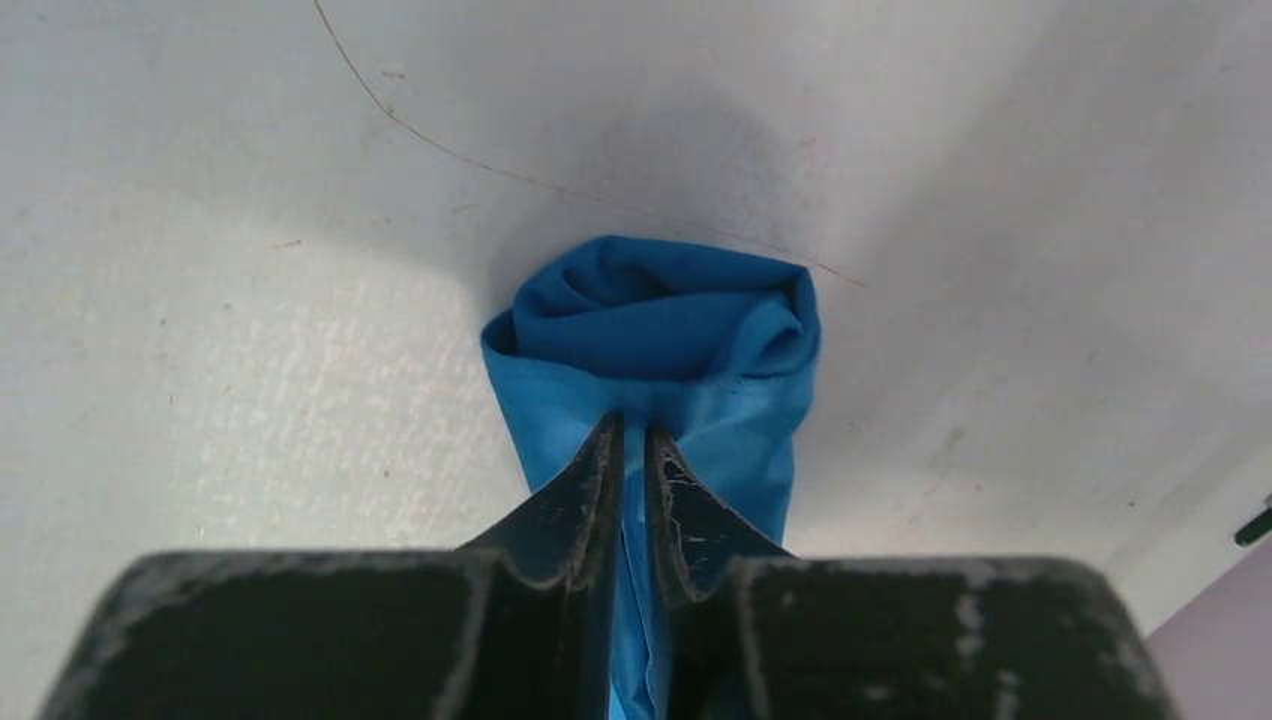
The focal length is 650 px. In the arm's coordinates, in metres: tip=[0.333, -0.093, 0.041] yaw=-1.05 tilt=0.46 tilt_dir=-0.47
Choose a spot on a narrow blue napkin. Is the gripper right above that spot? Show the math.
Narrow blue napkin: pixel (665, 330)
Going straight down, the gripper lands at: (588, 366)
Offset right in the picture ~ 0.012 m
Offset up in the picture ~ 0.022 m
Picture right, in the arm's axes = (cos(yaw), sin(yaw)) = (cos(-1.05), sin(-1.05)) = (0.498, -0.867)
Picture up, in the arm's axes = (-sin(yaw), cos(yaw)) = (0.867, 0.498)
Move = offset right * picture right + offset up * picture up = 0.012 * (0.498, -0.867) + 0.022 * (0.867, 0.498) = (0.025, 0.001) m
Target = tip + move = (0.333, -0.093) + (0.025, 0.001) = (0.358, -0.092) m
Length of the move = sqrt(0.025**2 + 0.001**2) = 0.025 m
Lined up (within 0.02 m)? 0.025 >= 0.02, so no
